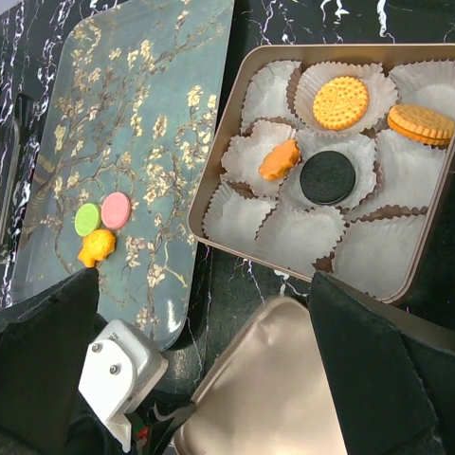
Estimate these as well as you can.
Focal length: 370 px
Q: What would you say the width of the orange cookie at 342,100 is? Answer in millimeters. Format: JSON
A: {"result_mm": 47}
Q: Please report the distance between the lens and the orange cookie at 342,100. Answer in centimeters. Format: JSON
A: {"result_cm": 32.1}
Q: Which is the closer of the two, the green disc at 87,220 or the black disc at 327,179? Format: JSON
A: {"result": "black disc"}
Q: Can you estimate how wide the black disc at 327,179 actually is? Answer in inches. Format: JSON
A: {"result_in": 1.8}
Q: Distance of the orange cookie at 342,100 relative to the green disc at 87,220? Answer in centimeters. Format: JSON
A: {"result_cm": 32.1}
